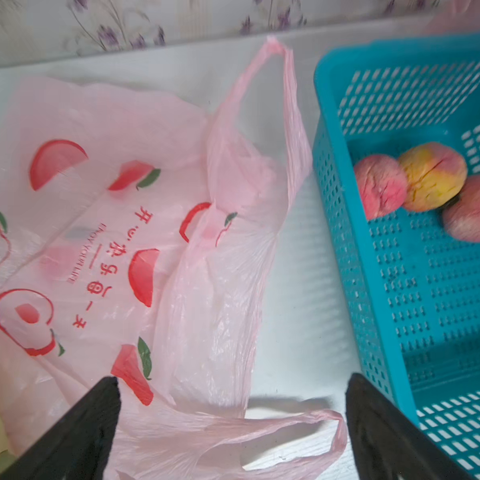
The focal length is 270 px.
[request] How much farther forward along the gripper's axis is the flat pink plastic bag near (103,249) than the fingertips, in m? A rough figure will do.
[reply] I'd say 0.18 m.
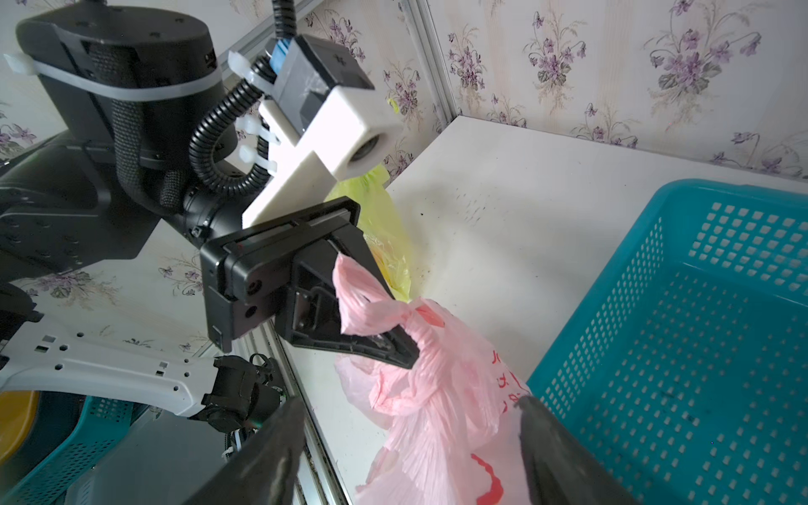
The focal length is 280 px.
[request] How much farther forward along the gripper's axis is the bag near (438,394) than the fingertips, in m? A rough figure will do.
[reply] I'd say 0.04 m.
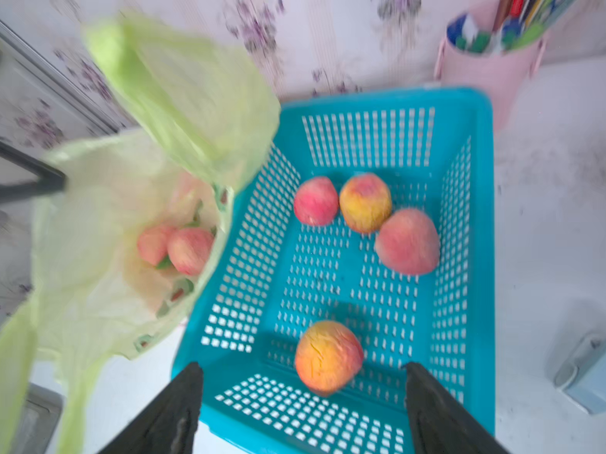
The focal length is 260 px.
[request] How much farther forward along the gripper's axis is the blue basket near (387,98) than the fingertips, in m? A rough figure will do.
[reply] I'd say 0.28 m.
